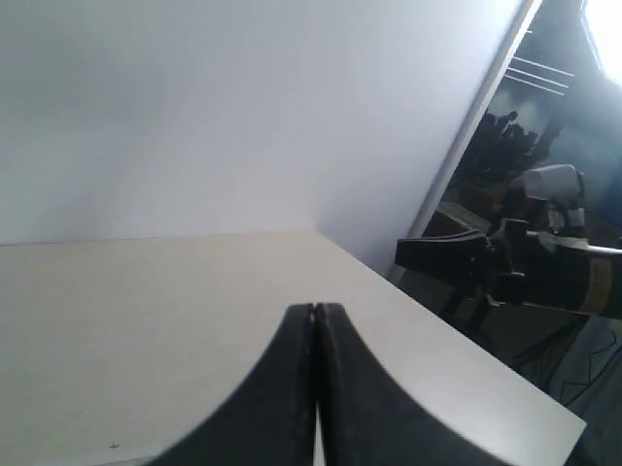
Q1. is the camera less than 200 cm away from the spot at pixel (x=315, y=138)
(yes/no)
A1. Yes.

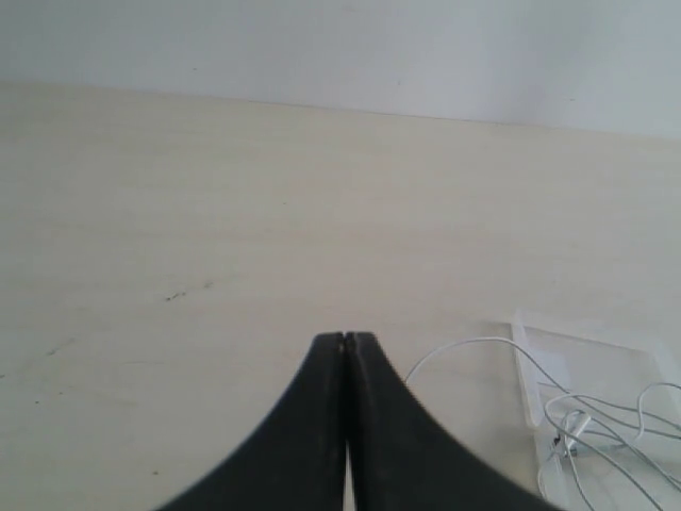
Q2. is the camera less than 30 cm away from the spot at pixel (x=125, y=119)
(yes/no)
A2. No.

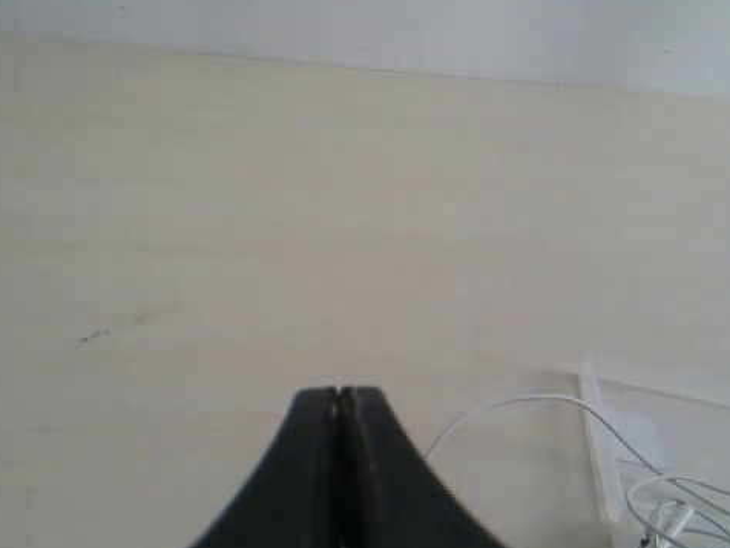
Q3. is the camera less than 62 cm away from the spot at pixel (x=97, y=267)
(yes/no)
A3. Yes.

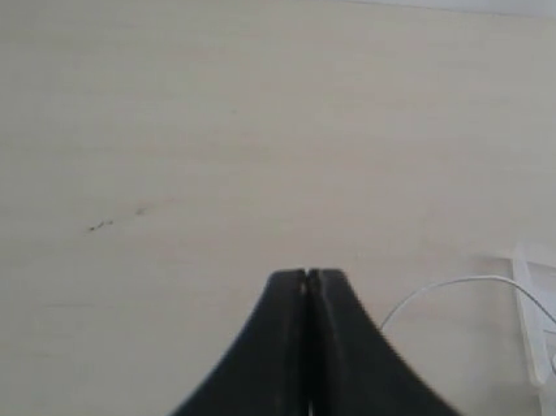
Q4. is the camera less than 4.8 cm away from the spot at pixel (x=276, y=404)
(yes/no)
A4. No.

